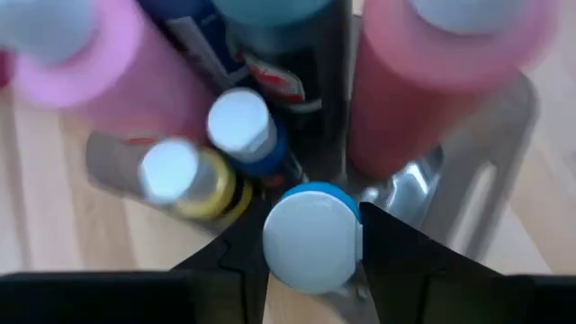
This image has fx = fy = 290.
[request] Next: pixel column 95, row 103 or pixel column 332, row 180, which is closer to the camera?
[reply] pixel column 95, row 103
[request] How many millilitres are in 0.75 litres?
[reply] There are 750 millilitres in 0.75 litres.
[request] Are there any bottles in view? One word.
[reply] Yes
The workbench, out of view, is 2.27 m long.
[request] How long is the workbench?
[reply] The workbench is 2.27 m long.
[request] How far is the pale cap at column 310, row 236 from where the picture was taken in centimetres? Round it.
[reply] ~8 centimeters
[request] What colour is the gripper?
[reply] The gripper is black.
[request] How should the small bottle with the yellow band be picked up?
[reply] Grip it gently around its sides and lift it straight up, so it doesn't knock the bottles beside it.
